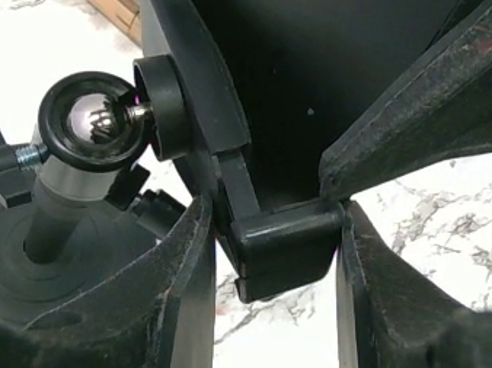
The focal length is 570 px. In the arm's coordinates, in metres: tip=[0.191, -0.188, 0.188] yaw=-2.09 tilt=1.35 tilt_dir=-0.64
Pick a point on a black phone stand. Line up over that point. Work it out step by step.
Black phone stand: at (187, 77)
Where the gripper would land: (282, 214)
Error right in the image: about -0.031 m
Error up in the image: about 0.026 m
Image right, in the arm's axes = (cos(yaw), sin(yaw)) = (cos(-2.09), sin(-2.09)) = (-0.496, -0.868)
Image up, in the arm's axes = (-sin(yaw), cos(yaw)) = (0.868, -0.496)
Move = error right * image right + error up * image up = -0.031 * (-0.496, -0.868) + 0.026 * (0.868, -0.496) = (0.038, 0.014) m
Goal = tip + move = (0.191, -0.188) + (0.038, 0.014) = (0.229, -0.174) m
Length of the move = sqrt(0.038^2 + 0.014^2) = 0.040 m
Lined up already (within 0.02 m)? 0.040 >= 0.02, so no
